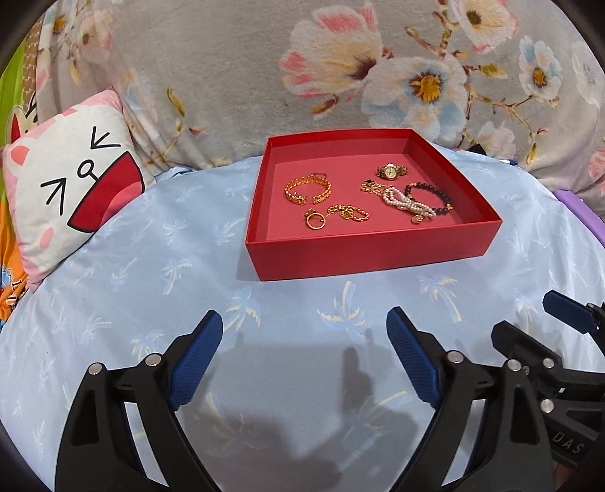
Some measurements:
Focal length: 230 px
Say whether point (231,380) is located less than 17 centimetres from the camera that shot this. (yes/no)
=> Yes.
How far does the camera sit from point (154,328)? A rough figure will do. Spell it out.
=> Seventeen centimetres.
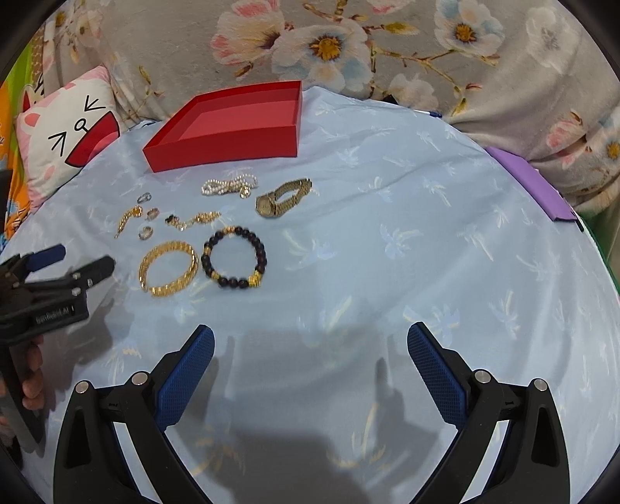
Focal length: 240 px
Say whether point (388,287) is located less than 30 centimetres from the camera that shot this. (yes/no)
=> Yes.
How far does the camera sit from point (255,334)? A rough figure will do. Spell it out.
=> Fifteen centimetres.
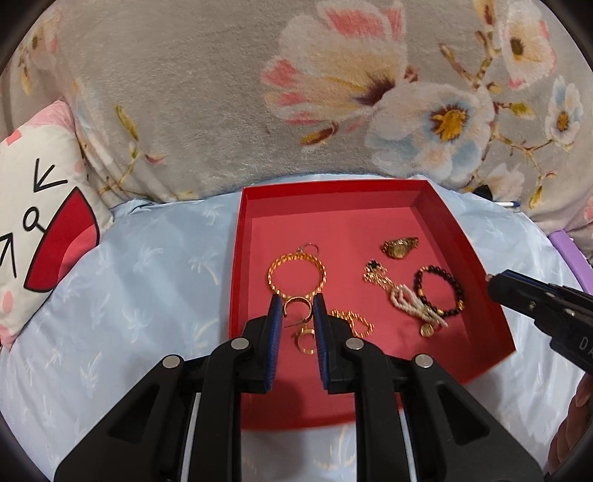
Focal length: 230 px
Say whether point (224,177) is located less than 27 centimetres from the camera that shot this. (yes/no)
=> No.
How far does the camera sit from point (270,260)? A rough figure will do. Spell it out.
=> Twenty-five centimetres.
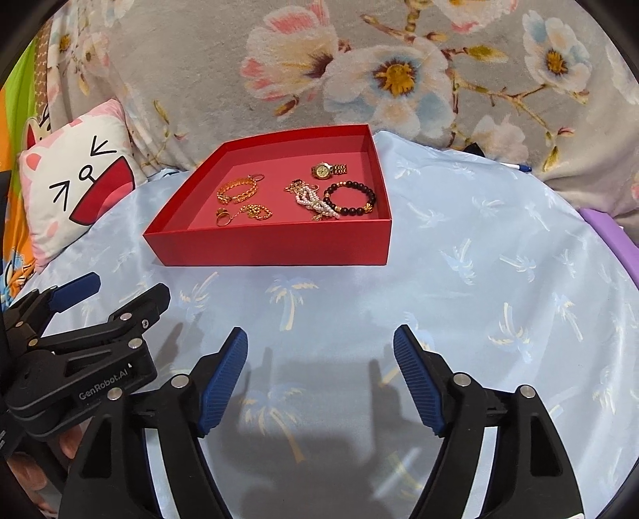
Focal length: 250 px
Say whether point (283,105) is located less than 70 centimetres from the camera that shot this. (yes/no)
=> Yes.
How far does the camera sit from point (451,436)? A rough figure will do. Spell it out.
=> Five centimetres.
